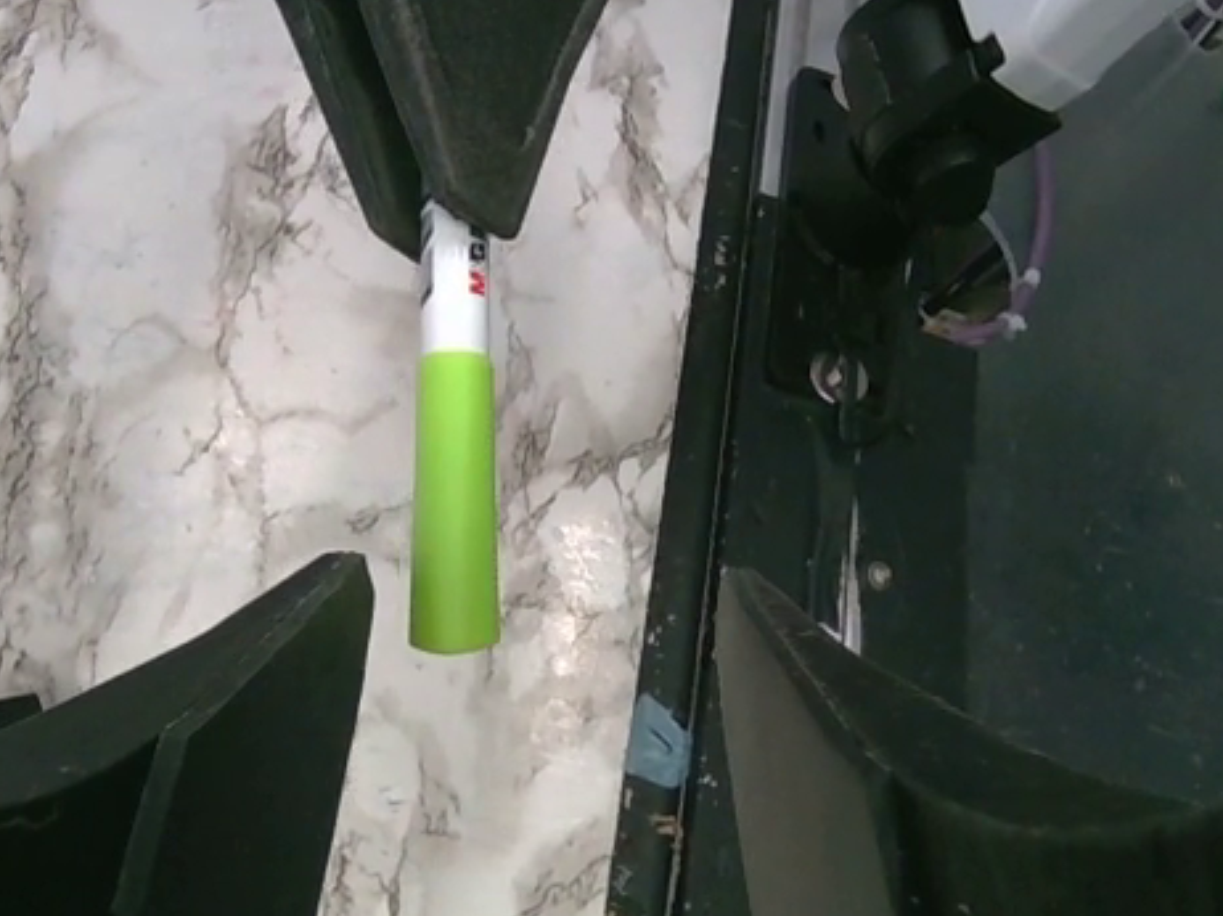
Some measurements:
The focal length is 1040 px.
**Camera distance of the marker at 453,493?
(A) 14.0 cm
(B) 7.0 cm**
(A)

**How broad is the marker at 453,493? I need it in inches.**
0.4 in

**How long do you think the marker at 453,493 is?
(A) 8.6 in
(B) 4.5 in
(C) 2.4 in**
(C)

